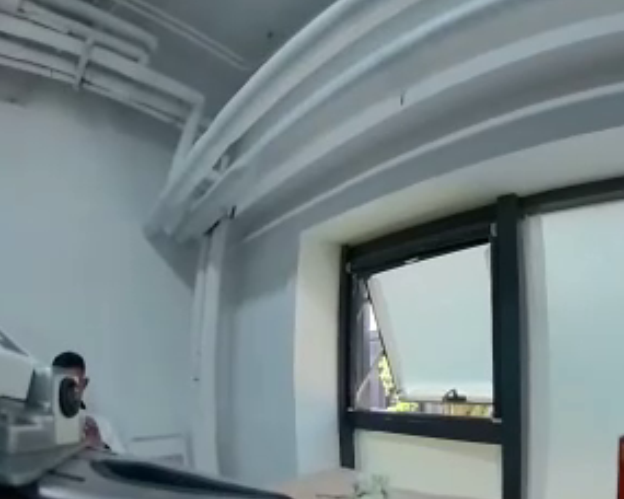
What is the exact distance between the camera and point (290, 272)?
167.7 cm

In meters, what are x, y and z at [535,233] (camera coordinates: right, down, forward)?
(0.795, -0.109, 1.055)

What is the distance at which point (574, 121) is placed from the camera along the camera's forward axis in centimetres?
75.1

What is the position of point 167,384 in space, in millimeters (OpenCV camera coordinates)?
(-925, 743, 2013)

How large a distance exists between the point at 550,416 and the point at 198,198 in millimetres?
2031

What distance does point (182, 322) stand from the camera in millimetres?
2191

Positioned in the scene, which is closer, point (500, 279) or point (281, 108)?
point (500, 279)

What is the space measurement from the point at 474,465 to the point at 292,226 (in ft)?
4.589

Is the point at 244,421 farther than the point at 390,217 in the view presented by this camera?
Yes

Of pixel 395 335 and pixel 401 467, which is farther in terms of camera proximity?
pixel 395 335

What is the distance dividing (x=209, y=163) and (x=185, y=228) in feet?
2.517

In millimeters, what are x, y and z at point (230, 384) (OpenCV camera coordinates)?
(-523, 761, 1980)

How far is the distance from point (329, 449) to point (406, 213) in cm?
113.4

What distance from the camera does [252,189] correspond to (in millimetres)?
1670

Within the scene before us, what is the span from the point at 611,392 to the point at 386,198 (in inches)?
42.33

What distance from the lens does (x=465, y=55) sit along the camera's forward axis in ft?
2.756

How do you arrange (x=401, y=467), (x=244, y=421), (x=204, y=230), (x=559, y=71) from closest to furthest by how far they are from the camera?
(x=559, y=71), (x=401, y=467), (x=244, y=421), (x=204, y=230)

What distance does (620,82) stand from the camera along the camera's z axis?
2.178 feet

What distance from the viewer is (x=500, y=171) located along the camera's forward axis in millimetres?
985

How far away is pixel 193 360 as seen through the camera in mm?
1920

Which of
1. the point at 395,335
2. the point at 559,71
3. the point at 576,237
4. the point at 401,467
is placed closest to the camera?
the point at 559,71

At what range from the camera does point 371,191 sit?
1354 millimetres

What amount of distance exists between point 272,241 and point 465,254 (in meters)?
1.037
